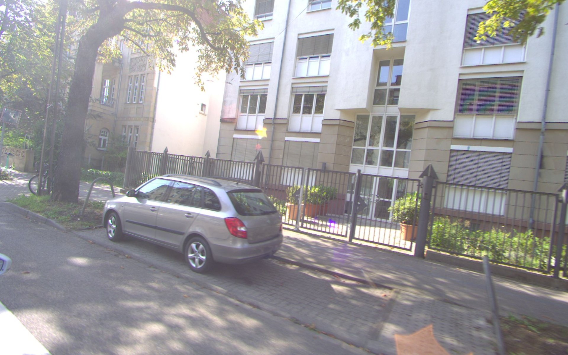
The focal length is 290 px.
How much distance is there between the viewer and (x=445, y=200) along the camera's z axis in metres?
12.5

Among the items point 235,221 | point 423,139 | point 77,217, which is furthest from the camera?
point 423,139

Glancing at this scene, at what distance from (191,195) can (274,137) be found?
12226 mm

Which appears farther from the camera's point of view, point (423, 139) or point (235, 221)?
point (423, 139)

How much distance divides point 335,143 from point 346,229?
581cm

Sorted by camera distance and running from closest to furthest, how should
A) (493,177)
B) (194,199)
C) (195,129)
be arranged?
(194,199)
(493,177)
(195,129)

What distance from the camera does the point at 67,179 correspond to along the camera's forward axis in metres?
8.37

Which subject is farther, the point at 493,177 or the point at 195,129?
the point at 195,129

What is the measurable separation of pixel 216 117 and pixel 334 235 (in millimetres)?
21189

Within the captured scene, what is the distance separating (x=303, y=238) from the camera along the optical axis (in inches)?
318

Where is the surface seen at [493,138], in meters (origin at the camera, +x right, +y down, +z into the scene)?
(8.53, -1.85, 11.96)

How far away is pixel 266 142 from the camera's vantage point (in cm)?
1712

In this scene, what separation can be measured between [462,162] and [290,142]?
8373mm

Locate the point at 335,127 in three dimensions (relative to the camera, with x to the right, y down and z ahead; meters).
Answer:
(2.62, -2.91, 15.10)

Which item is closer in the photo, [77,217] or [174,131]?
[77,217]

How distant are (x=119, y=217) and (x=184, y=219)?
1.94 metres

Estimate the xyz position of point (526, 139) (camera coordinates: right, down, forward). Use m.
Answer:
(9.35, -1.71, 11.31)

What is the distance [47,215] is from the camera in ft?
23.2

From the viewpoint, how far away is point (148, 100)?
22.7 metres

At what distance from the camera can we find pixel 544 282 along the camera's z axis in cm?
630

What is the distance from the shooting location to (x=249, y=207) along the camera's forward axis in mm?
4794

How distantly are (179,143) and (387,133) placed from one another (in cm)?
1741

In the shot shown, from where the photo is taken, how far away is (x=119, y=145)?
22397 mm
